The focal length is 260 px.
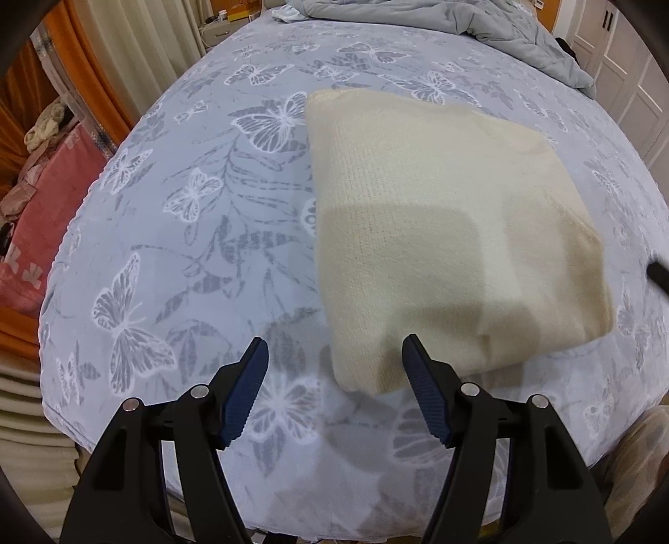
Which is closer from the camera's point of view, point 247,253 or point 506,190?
point 506,190

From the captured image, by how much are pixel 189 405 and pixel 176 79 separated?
1708 mm

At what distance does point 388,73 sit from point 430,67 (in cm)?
12.4

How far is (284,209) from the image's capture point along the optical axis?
8.72 inches

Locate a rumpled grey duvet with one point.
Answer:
(452, 21)

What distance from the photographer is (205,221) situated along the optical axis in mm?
221

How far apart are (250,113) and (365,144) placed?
8.80 inches

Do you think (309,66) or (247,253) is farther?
(309,66)

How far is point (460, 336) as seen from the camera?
134 millimetres

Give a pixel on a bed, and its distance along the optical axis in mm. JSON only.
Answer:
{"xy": [188, 218], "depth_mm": 224}

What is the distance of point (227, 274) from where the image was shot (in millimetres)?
199

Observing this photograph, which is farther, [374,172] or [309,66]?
[309,66]

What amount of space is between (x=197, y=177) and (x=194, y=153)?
5.2cm

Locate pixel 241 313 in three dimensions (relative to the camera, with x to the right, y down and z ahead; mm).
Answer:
(-71, 31, 187)

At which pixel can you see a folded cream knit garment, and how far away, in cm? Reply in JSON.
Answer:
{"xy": [439, 234], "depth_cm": 13.9}

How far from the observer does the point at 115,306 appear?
0.624 feet

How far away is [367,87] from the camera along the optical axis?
0.316m

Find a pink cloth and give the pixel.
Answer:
(45, 218)

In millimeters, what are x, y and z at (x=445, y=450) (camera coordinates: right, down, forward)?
(81, 129, 141)

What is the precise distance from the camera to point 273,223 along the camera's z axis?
21.6cm

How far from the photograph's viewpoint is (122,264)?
20.8 centimetres
